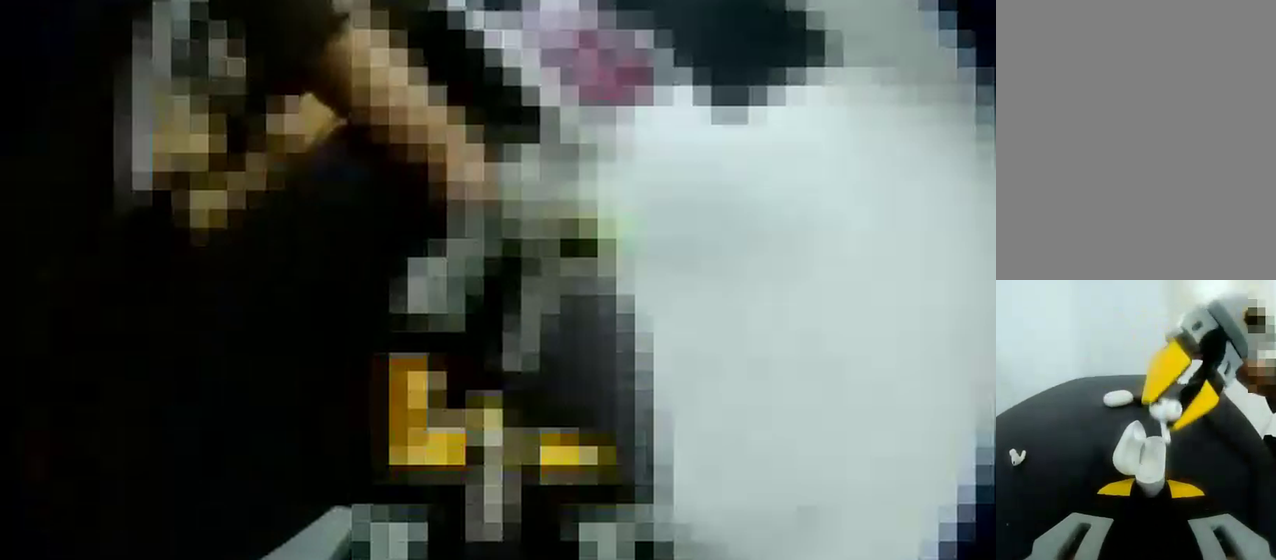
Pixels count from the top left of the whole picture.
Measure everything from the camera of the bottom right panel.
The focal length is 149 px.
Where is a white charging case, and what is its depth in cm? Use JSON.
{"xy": [1141, 458], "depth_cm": 11.0}
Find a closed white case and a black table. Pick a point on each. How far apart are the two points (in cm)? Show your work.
Closed white case: at (1116, 398), depth ≈ 29.7 cm
Black table: at (1048, 451), depth ≈ 16.4 cm
Gap across the image ≈ 10.8 cm
Depth gap = 29.7 - 16.4 = 13.3 cm
Straight-line distance = √(gap across the image² + depth gap²) = √(10.8² + 13.3²) = 17.1 cm
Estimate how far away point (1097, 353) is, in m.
0.665
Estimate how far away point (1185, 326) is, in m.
0.106
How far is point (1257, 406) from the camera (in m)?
0.603
